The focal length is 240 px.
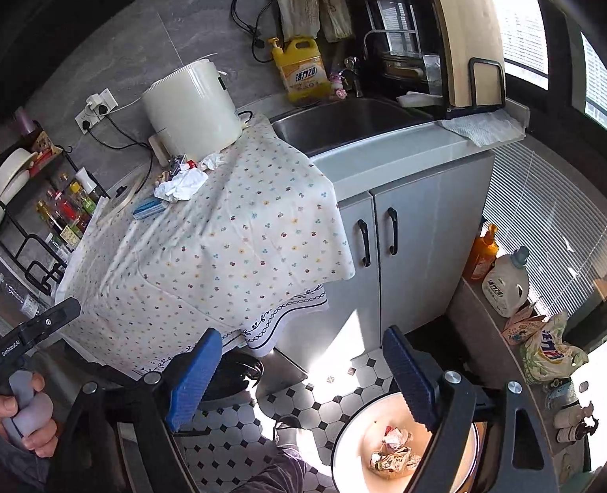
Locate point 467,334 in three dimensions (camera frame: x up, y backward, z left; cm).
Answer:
(-34.2, -77.0, -66.7)

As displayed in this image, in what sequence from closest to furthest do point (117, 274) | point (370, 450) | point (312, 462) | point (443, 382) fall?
1. point (443, 382)
2. point (117, 274)
3. point (370, 450)
4. point (312, 462)

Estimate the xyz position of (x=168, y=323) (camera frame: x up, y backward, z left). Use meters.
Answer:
(-0.144, -0.398, 0.261)

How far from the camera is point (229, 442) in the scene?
33.44 inches

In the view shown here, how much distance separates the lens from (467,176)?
1.321ft

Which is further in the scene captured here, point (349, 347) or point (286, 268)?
point (349, 347)

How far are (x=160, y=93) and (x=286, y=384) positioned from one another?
1160 millimetres

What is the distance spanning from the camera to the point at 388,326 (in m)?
0.795

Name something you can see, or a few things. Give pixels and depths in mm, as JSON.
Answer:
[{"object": "white tissue", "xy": [183, 183], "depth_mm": 450}]

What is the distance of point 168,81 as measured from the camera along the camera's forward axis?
398mm

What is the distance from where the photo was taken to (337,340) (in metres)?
0.741

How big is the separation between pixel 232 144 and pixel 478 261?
0.803 m

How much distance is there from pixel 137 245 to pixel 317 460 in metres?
1.042

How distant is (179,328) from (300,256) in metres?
0.276

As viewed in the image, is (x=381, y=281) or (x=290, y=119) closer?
(x=381, y=281)

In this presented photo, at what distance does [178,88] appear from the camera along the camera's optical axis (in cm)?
41.8

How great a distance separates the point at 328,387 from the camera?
95.7 cm

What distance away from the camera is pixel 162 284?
34.7 centimetres
